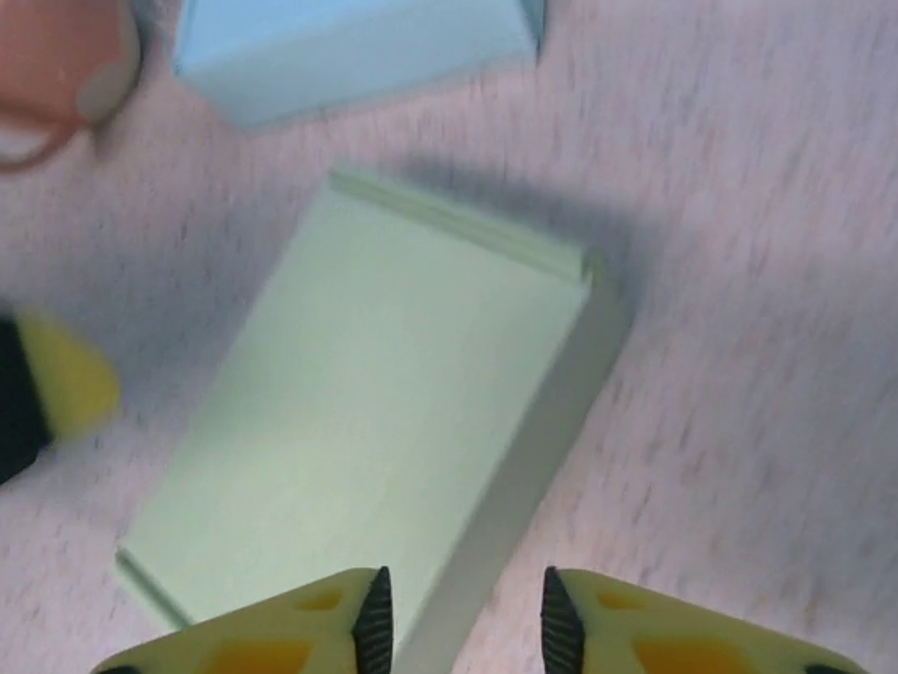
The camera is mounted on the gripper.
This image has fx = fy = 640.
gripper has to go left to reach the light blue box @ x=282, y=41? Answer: yes
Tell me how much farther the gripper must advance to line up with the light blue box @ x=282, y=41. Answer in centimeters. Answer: 20.4
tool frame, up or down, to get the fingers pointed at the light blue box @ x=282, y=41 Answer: up
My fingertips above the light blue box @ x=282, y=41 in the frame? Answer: no
